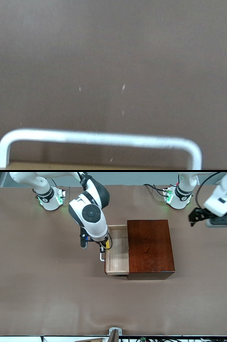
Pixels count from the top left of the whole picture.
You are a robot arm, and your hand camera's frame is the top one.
Distance of the spot at pixel <15, 53> from the lens (centimetres)? Depth: 36.3 cm.
Would you say the spot at pixel <80, 44> sits under 50 cm away from the camera? (Y/N) Y
How far is the spot at pixel <25, 62> from me, looking through this camera (centimetres)? Its depth is about 36.5 cm.
Camera-to-spot at pixel <47, 166> range (centimetres)? I'd estimate 23.8 cm.
